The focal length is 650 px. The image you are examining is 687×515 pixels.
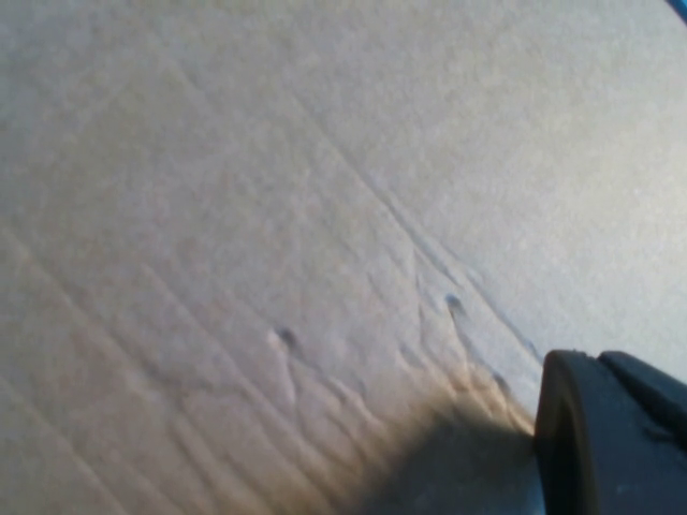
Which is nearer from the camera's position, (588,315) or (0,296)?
(0,296)

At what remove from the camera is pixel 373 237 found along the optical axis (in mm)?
151

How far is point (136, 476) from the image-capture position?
0.366 feet

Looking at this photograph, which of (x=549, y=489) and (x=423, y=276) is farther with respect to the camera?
(x=423, y=276)

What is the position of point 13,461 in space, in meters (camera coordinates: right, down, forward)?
(-0.053, 0.032, 0.105)

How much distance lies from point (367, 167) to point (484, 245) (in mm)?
36

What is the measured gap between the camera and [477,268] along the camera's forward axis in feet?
0.531

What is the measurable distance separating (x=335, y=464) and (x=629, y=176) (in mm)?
126

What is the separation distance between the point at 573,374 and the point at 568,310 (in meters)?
0.067

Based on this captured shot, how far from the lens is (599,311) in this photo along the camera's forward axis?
175 mm

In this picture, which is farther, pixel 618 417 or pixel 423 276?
pixel 423 276

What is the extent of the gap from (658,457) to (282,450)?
0.067 meters

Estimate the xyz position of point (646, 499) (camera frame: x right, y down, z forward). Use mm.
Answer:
(34, 26, 73)

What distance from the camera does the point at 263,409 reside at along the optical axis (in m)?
0.125

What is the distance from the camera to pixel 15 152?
0.122m

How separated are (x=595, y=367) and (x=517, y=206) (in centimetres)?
7.0

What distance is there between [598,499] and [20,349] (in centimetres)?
9.2

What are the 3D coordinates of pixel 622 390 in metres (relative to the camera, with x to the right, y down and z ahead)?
(0.043, 0.020, 0.102)

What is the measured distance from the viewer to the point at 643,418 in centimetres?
9.2

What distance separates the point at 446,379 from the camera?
0.146m

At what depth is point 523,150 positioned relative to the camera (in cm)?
17.8
